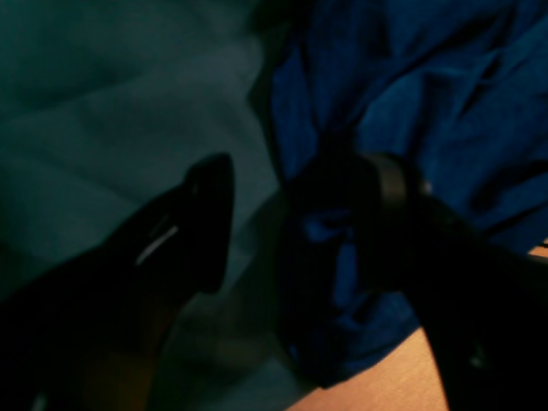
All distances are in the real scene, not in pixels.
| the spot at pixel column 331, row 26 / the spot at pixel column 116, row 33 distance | 9.6 centimeters |
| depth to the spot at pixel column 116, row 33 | 14.6 centimeters |
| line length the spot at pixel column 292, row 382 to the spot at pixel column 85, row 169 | 14.0 centimeters |
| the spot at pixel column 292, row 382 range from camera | 16.2 centimeters |
